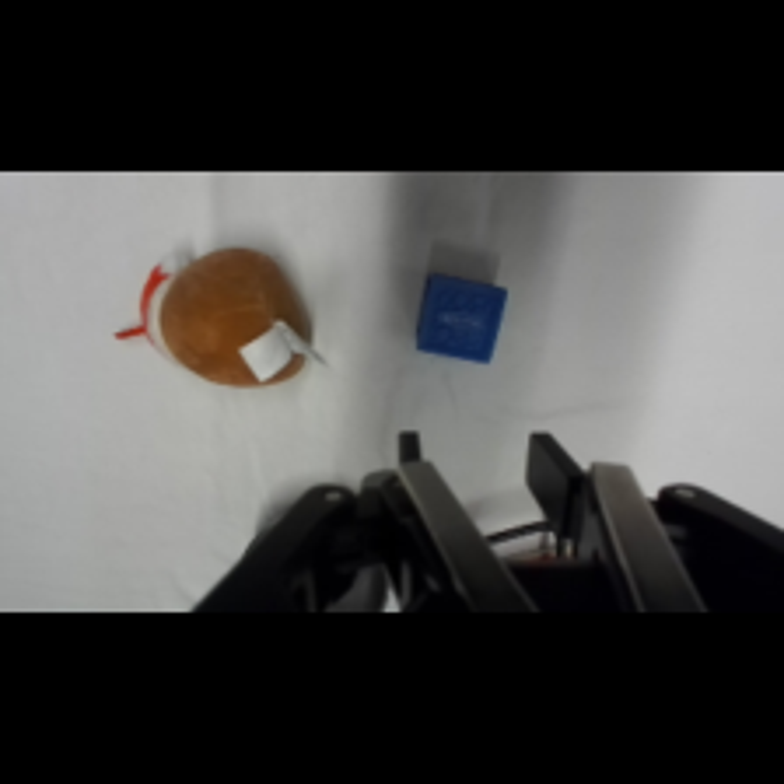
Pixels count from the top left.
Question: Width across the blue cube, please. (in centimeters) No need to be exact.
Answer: Approximately 6 cm

